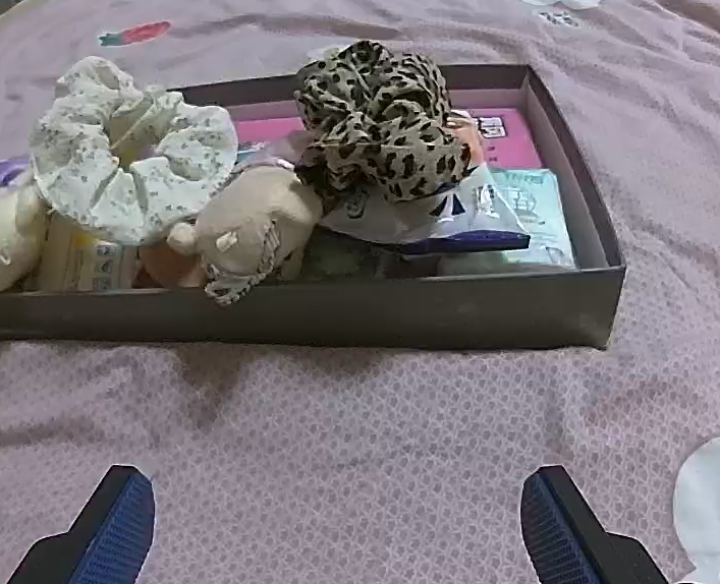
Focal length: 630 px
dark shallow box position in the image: (293, 313)
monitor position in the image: no monitor visible
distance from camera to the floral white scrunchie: 259 millimetres
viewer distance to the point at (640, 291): 256 millimetres
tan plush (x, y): (251, 234)
